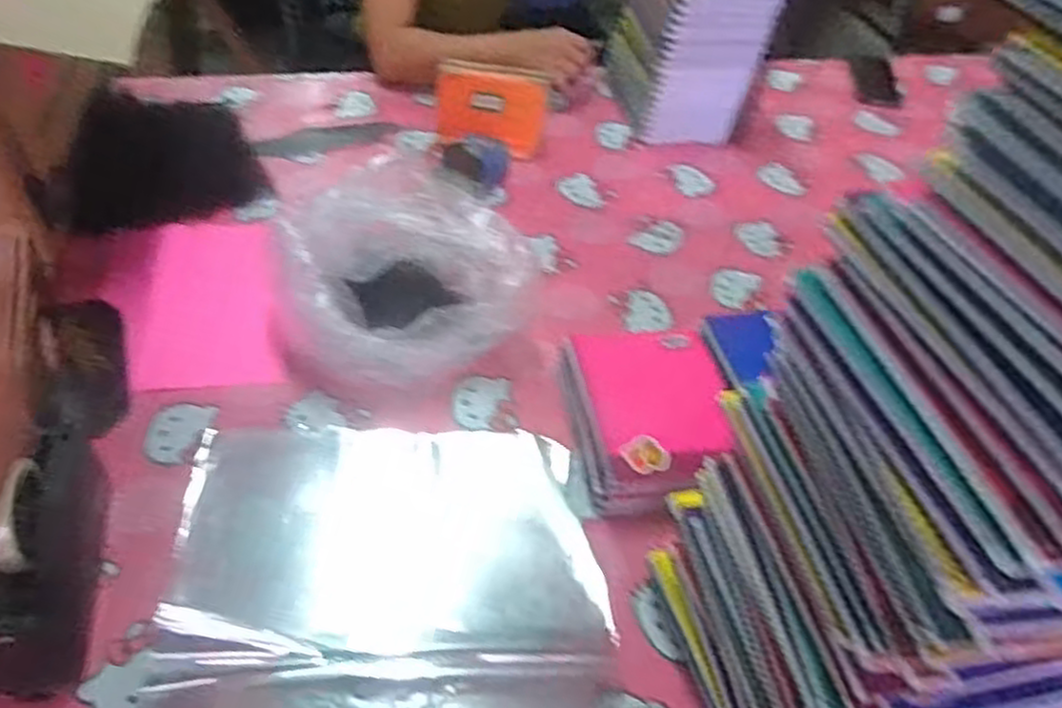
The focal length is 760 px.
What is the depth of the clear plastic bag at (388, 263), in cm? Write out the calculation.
Endpoints: (273, 275), (538, 275)
Real size ≈ 30.1 cm
Apparent size = 538 − 273 = 265 px
Depth = focal length × real size ÷ apparent size = 760 × 30.1 ÷ 265 = 86.3 cm
